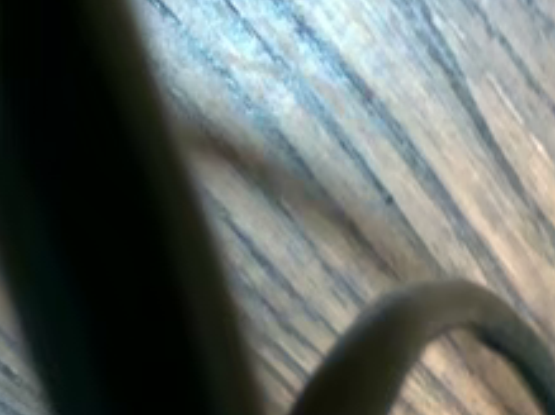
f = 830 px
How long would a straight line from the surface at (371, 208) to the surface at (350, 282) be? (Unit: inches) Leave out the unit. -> 0.4
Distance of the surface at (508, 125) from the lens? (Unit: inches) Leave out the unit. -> 4.4
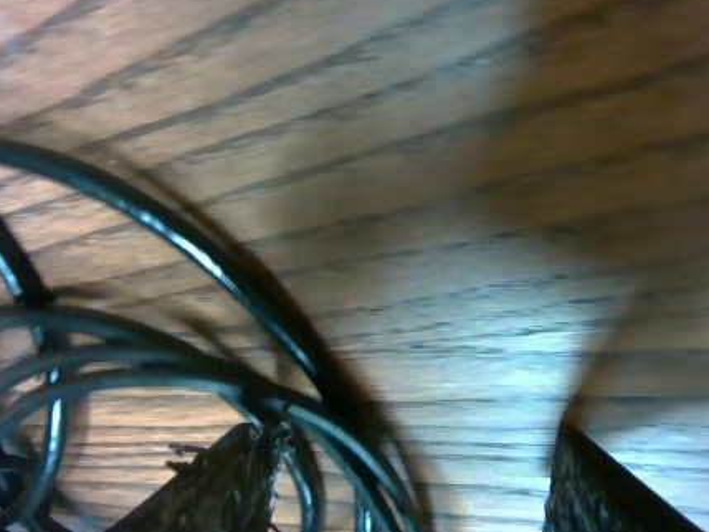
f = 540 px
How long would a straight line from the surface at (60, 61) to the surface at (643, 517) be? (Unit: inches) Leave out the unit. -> 4.1
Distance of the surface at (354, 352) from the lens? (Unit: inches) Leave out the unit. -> 3.8
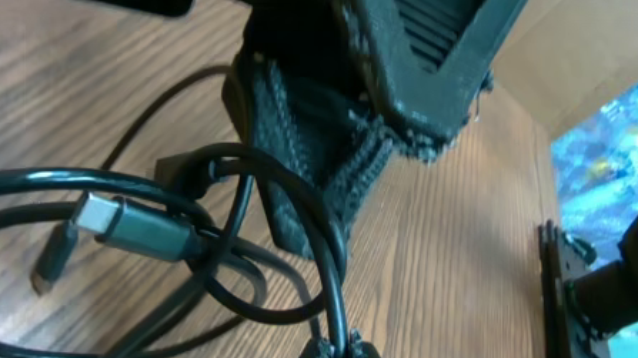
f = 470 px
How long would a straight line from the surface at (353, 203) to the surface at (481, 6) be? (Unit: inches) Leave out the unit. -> 2.5
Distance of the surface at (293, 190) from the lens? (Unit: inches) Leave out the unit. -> 4.4
